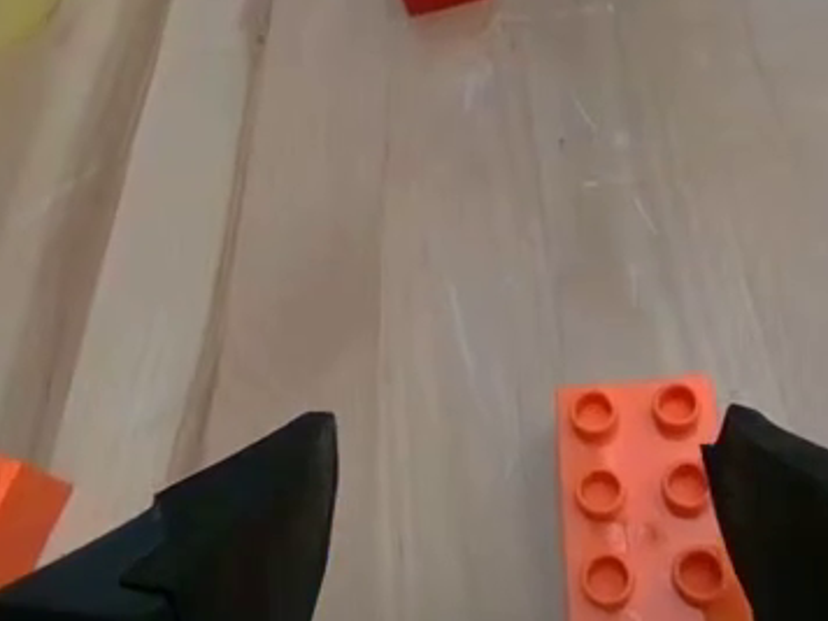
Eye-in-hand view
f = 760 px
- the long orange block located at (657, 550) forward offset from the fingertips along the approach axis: 15 millimeters
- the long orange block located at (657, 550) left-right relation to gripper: right
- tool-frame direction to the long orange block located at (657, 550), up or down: down
